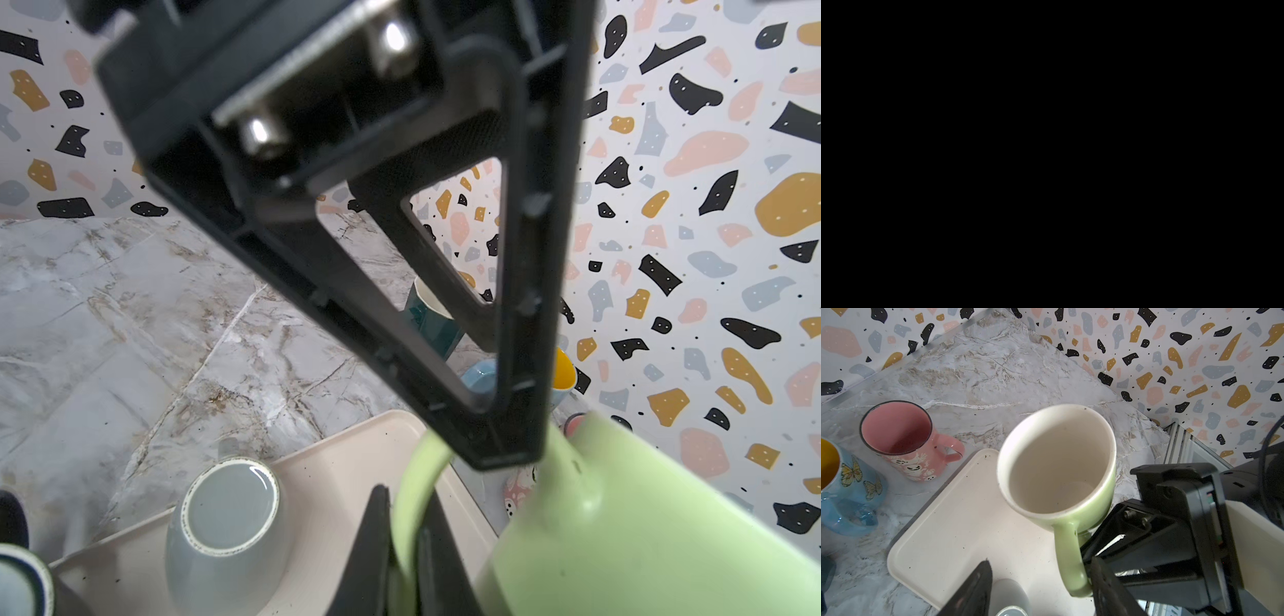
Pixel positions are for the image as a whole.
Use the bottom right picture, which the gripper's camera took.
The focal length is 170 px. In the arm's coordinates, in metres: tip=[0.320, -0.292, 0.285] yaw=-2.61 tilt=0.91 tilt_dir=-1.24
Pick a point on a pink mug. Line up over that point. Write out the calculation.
Pink mug: pixel (903, 443)
Going straight down, the gripper lands at: (1004, 559)
Gap right in the image: about -0.192 m
Gap up in the image: about 0.179 m
Image right, in the arm's axes = (cos(yaw), sin(yaw)) = (cos(-2.61), sin(-2.61)) = (-0.862, -0.507)
Image up, in the arm's axes = (-sin(yaw), cos(yaw)) = (0.507, -0.862)
Move = gap right * image right + gap up * image up = -0.192 * (-0.862, -0.507) + 0.179 * (0.507, -0.862) = (0.256, -0.057) m
New position = tip + move = (0.320, -0.292) + (0.256, -0.057) = (0.576, -0.349) m
Distance to move = sqrt(0.256^2 + (-0.057)^2) = 0.262 m
Lined up to begin with (within 0.02 m)? 0.262 >= 0.02, so no
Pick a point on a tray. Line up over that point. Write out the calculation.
Tray: pixel (958, 523)
Going straight down, the gripper lands at: (1004, 559)
Gap right in the image: about -0.093 m
Gap up in the image: about 0.061 m
Image right, in the arm's axes = (cos(yaw), sin(yaw)) = (cos(-2.61), sin(-2.61)) = (-0.862, -0.507)
Image up, in the arm's axes = (-sin(yaw), cos(yaw)) = (0.507, -0.862)
Move = gap right * image right + gap up * image up = -0.093 * (-0.862, -0.507) + 0.061 * (0.507, -0.862) = (0.111, -0.005) m
New position = tip + move = (0.320, -0.292) + (0.111, -0.005) = (0.431, -0.297) m
Distance to move = sqrt(0.111^2 + (-0.005)^2) = 0.111 m
Lined up to begin with (within 0.02 m)? 0.111 >= 0.02, so no
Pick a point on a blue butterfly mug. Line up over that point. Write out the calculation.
Blue butterfly mug: pixel (850, 479)
Going straight down, the gripper lands at: (1004, 559)
Gap right in the image: about -0.218 m
Gap up in the image: about 0.095 m
Image right, in the arm's axes = (cos(yaw), sin(yaw)) = (cos(-2.61), sin(-2.61)) = (-0.862, -0.507)
Image up, in the arm's axes = (-sin(yaw), cos(yaw)) = (0.507, -0.862)
Move = gap right * image right + gap up * image up = -0.218 * (-0.862, -0.507) + 0.095 * (0.507, -0.862) = (0.236, 0.029) m
New position = tip + move = (0.320, -0.292) + (0.236, 0.029) = (0.556, -0.263) m
Distance to move = sqrt(0.236^2 + 0.029^2) = 0.238 m
Lined up to begin with (within 0.02 m)? 0.238 >= 0.02, so no
